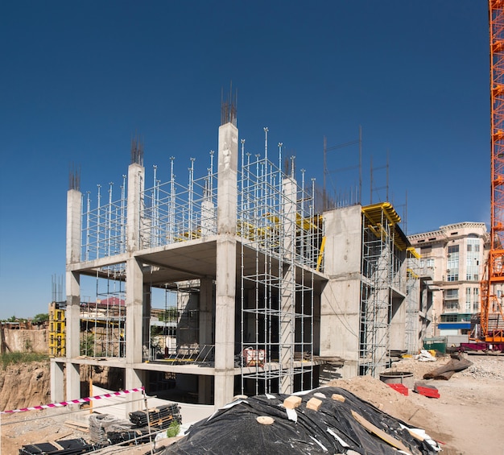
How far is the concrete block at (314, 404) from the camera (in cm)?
730.5
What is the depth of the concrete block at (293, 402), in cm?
709.8
